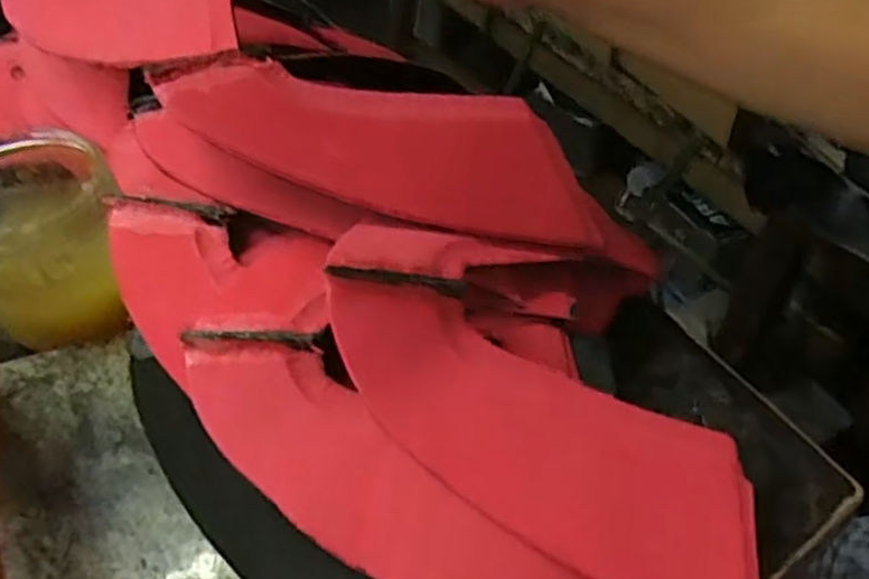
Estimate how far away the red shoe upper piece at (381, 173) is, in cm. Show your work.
Opposite edges: (161, 84), (653, 272)
Actual size ≈ 21.9 cm
Apparent size = √((653 − 161)² + (272 − 84)²) = 527 px
Focal length ≈ 770 px
Depth = focal length × actual size / apparent size = 770 × 21.9 / 527 = 32.0 cm
